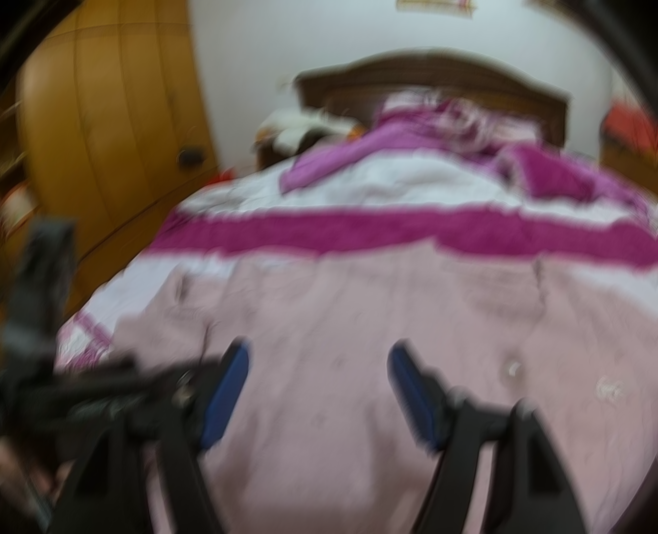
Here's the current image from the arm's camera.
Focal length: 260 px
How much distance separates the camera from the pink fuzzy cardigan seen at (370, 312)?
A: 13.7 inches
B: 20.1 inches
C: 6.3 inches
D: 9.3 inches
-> D
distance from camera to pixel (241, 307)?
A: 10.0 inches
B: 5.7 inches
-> A
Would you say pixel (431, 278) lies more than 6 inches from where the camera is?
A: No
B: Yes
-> B
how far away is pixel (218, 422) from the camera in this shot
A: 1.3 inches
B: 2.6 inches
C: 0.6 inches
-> B
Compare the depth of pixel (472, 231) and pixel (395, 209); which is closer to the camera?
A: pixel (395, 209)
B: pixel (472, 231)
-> B
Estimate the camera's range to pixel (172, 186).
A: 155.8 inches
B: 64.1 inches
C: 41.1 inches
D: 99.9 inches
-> B
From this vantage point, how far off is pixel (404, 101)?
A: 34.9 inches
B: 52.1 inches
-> B
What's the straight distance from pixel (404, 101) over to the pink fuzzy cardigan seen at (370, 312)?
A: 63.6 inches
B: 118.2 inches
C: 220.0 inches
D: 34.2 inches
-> A
